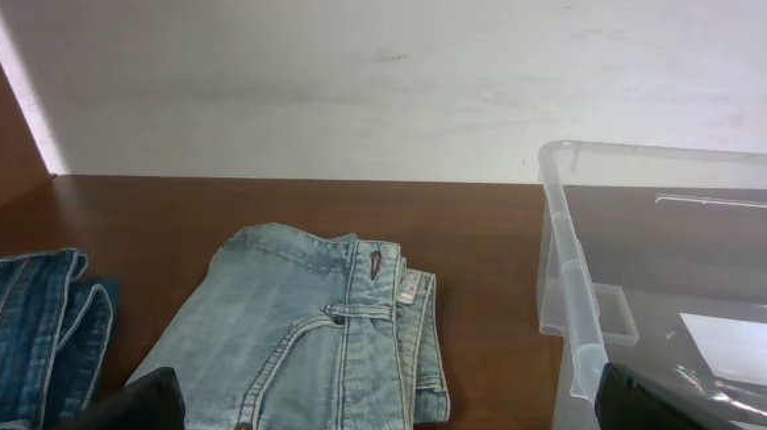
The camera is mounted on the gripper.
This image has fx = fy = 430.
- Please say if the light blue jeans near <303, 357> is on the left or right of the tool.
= left
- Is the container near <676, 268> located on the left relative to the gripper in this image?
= No.
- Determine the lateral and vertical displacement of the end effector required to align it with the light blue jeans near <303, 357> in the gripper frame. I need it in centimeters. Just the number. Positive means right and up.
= -6.0, -12.7
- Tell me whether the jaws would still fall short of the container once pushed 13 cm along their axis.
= Yes.
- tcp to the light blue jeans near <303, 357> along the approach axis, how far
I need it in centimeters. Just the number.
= 15.2
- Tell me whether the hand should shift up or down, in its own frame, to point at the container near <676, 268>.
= down
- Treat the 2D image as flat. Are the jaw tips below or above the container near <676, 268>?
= Below.
